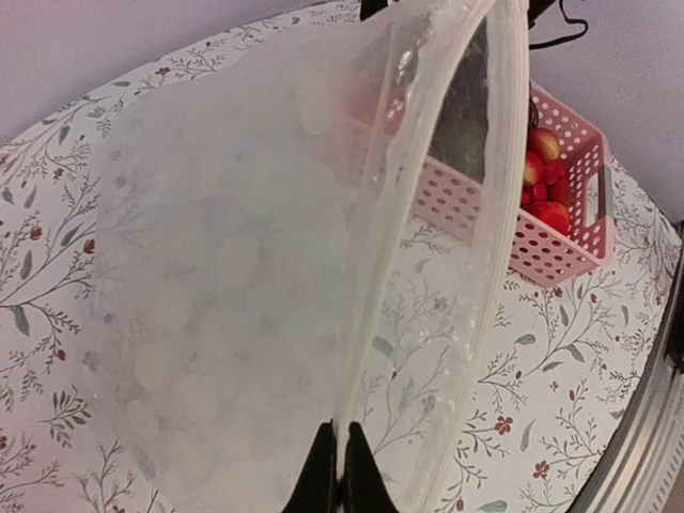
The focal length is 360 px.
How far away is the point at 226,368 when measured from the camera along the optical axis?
26.1cm

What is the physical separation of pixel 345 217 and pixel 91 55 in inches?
15.18

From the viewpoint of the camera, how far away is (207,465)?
0.737 ft

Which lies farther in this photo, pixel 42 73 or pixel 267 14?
pixel 267 14

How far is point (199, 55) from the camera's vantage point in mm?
415

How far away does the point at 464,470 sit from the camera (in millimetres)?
247

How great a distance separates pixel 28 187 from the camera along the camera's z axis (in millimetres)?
296

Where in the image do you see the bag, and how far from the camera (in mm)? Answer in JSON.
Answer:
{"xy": [236, 278], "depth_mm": 297}

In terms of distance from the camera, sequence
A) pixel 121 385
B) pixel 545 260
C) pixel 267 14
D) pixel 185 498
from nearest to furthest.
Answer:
pixel 185 498
pixel 121 385
pixel 545 260
pixel 267 14

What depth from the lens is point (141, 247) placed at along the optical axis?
291 mm

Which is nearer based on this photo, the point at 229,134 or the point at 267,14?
the point at 229,134

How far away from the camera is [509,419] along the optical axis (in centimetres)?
27.0

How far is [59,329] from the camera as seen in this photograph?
9.65 inches

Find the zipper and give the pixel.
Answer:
(501, 204)

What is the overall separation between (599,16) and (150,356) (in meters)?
0.735

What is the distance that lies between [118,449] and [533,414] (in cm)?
35.0

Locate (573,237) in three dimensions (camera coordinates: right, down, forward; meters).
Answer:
(0.241, -0.014, 0.321)

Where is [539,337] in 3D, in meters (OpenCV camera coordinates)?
(0.193, 0.082, 0.309)

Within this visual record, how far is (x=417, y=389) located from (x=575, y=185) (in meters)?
0.295
